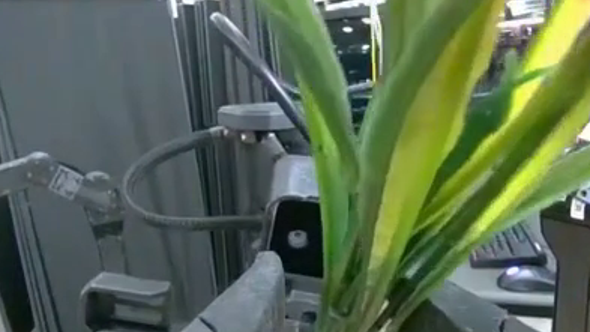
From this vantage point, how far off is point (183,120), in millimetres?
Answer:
Roughly 2622 millimetres.
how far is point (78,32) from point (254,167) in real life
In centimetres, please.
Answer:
Roughly 227.8 centimetres.
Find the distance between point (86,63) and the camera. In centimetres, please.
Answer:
Roughly 226.9 centimetres.
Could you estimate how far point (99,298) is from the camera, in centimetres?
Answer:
Roughly 19.4 centimetres.
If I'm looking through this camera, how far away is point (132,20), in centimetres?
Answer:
Roughly 241.6 centimetres.
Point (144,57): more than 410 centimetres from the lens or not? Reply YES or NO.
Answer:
NO.
